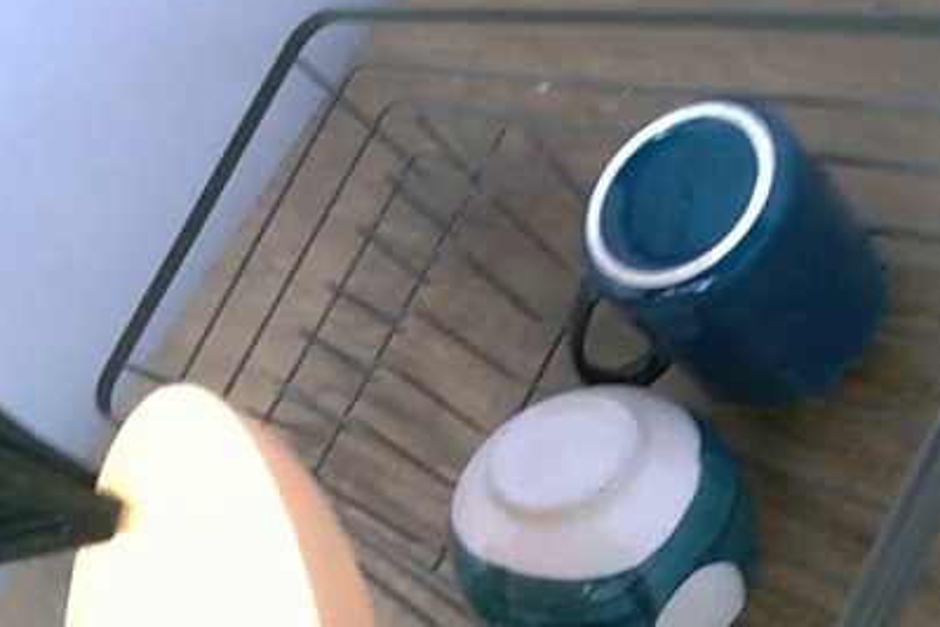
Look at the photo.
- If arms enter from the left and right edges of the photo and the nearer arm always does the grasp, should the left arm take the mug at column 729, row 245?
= no
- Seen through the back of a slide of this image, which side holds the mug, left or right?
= left
